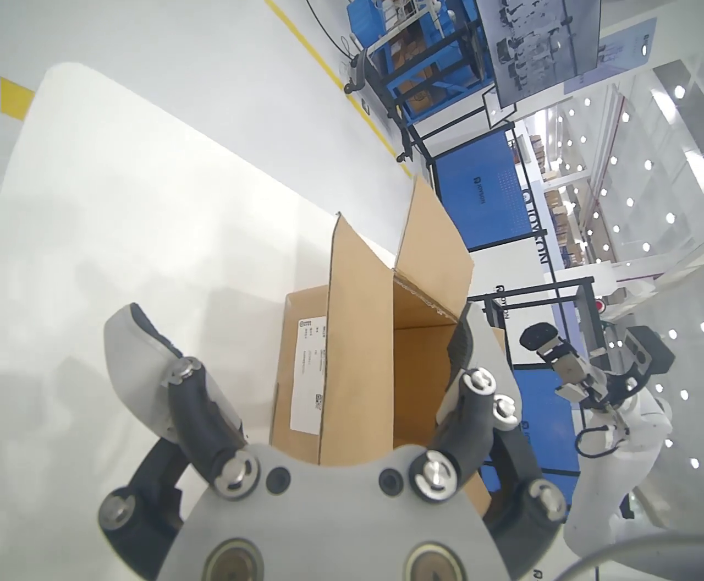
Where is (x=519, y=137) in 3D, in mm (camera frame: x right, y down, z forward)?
(2394, -2061, 3293)

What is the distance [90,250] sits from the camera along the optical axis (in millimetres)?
195

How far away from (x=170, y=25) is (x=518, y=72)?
102.75 inches

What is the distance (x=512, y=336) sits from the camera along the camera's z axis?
282.1 centimetres

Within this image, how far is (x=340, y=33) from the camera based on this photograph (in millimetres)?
2202

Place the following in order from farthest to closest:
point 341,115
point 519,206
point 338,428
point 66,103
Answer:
point 519,206 → point 341,115 → point 66,103 → point 338,428

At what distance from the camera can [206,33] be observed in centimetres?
106.4

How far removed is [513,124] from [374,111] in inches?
73.28

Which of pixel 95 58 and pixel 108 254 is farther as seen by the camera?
pixel 95 58

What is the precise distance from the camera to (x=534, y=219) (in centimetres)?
286.9

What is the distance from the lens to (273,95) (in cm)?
135.7

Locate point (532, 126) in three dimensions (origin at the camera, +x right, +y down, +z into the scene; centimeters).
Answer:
(280.9, -242.1, 356.6)

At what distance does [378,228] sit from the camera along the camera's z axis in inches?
84.20

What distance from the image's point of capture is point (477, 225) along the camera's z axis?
319.5cm

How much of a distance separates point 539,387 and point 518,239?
63.13 inches

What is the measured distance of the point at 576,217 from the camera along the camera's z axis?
4.118 metres

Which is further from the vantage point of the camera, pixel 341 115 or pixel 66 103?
pixel 341 115

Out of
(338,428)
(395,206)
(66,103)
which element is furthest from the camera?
(395,206)

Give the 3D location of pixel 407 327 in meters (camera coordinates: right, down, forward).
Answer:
(0.146, 0.066, 0.545)

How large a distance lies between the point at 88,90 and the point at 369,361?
0.327m

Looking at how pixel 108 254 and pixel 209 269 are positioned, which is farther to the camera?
pixel 209 269

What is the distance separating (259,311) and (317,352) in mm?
88

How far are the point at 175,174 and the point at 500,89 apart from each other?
3.075m
